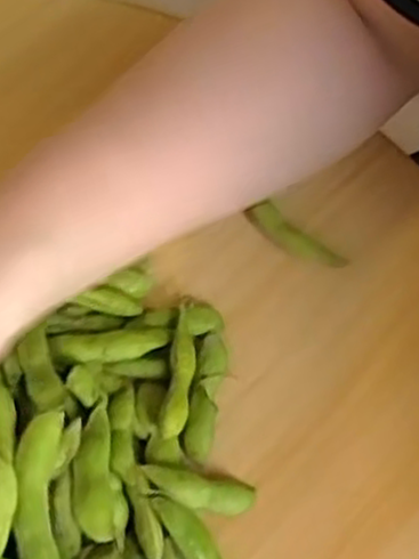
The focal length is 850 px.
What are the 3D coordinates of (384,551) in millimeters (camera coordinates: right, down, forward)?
(70, 107, 357)

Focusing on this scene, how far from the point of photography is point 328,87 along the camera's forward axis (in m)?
0.348

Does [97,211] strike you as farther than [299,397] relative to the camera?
No

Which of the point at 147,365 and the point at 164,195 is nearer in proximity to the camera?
the point at 164,195

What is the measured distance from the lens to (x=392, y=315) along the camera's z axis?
38.4cm

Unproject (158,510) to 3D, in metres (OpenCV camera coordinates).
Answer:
(-0.019, 0.087, 0.346)

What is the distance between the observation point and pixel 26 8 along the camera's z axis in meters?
0.456

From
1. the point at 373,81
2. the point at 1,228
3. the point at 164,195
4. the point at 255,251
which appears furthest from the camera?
the point at 255,251

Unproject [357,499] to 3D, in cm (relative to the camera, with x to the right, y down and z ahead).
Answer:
(6.1, 8.8, 36.4)

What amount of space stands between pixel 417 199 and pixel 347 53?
9.3 cm

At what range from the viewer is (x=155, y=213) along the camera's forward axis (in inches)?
12.65

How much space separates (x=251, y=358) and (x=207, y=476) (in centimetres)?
5.2

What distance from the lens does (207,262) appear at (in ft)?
1.303

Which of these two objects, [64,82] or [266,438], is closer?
[266,438]

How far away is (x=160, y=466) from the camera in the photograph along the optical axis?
0.357m

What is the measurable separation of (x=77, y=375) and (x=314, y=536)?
0.115m

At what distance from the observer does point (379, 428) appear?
0.371 metres

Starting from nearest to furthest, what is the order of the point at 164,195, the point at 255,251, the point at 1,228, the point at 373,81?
the point at 1,228, the point at 164,195, the point at 373,81, the point at 255,251

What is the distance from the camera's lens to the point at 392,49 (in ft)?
1.203

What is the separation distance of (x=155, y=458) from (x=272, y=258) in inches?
4.03

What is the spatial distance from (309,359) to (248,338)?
1.14 inches

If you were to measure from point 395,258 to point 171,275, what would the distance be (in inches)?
4.10

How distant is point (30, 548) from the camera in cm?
32.9
